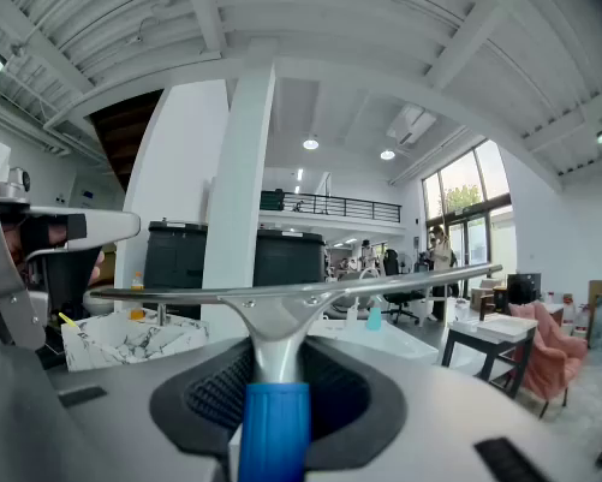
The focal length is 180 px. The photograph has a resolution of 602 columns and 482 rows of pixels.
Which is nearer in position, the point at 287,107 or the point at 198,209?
the point at 198,209

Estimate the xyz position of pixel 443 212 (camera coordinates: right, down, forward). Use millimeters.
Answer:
(4491, -913, 4992)

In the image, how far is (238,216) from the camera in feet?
2.670

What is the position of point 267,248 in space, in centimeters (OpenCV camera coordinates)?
(-20.7, 4.4, 110.1)

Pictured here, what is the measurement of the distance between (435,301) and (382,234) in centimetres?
420.8

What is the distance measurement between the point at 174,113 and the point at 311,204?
5.430 m

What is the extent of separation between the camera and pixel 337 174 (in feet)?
21.049

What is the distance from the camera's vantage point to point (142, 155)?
3.325 ft

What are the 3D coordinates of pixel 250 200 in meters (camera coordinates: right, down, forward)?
(-0.237, -0.196, 0.830)

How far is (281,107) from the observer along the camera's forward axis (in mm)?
4539

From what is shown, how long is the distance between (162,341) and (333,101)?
5.700m

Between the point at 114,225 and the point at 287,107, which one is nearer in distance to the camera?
the point at 114,225

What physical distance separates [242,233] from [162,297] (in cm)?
71.4

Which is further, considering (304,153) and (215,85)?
(304,153)

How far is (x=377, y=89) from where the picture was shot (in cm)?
125.9

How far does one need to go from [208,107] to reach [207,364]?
273.9 centimetres

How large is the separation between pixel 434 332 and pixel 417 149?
5.438 meters

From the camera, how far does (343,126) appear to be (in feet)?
16.701

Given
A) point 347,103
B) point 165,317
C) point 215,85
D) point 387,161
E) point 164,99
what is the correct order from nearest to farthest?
point 165,317 → point 164,99 → point 215,85 → point 347,103 → point 387,161

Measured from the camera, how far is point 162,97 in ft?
3.558

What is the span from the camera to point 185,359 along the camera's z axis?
0.061m

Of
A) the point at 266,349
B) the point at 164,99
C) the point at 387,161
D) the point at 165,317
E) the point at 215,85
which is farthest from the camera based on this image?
the point at 387,161

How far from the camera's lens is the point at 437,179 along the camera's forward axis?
5154 millimetres
